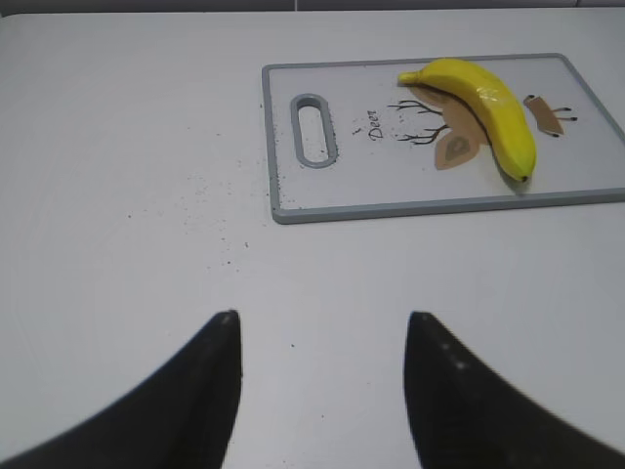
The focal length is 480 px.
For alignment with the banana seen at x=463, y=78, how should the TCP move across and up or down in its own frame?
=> 14.4 centimeters to the right and 3.7 centimeters up
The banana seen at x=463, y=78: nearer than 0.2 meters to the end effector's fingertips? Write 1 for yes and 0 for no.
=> 0
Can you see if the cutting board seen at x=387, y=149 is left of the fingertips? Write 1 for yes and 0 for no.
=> 0
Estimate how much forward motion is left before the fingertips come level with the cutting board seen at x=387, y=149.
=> 36.4 centimeters
